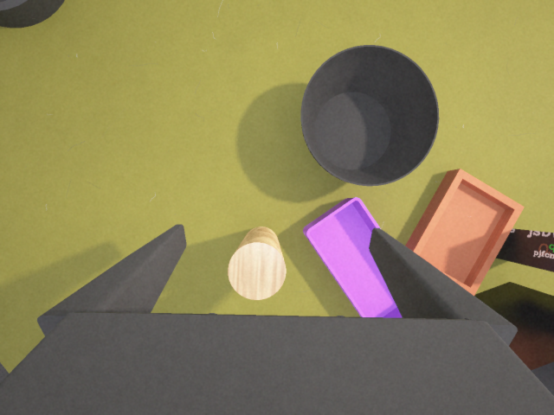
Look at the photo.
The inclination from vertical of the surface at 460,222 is 90°.
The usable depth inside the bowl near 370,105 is 3.4cm.
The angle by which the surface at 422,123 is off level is 71°.
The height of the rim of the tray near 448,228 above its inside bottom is 0.8cm.
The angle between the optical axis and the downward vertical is 2°.
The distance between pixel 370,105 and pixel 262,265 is 15.7cm.
